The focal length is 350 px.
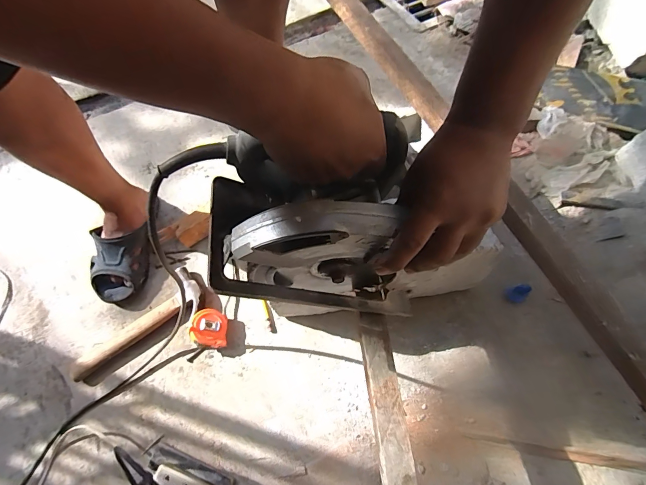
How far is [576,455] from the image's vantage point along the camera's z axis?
0.57 m

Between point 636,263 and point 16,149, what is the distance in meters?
1.06

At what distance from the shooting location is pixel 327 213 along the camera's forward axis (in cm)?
29.5

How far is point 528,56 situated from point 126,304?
770 mm

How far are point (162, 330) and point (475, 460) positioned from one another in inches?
24.27

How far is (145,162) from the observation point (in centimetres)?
90.8

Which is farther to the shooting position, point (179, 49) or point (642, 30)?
point (642, 30)

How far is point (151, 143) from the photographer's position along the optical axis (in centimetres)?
93.1

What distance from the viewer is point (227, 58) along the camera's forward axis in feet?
0.69

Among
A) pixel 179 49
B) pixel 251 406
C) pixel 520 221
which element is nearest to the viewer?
pixel 179 49

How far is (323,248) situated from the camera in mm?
314

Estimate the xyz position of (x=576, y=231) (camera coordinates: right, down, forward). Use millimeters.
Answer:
(526, -21, 738)

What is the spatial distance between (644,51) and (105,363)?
132.0cm

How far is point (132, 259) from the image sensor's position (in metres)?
0.73

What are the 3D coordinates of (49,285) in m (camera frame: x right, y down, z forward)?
(-0.592, 0.095, 0.746)

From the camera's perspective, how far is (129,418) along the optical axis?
62.7 centimetres

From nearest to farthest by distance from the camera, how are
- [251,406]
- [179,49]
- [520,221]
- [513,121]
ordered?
[179,49] → [513,121] → [520,221] → [251,406]

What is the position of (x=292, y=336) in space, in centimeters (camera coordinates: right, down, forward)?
(-6.0, 18.7, 68.3)

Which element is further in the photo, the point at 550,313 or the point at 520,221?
the point at 550,313

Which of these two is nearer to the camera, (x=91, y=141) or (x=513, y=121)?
(x=513, y=121)

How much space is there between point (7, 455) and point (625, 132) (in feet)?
4.62

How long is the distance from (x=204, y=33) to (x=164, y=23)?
21 mm

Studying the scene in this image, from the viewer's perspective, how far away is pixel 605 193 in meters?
0.74
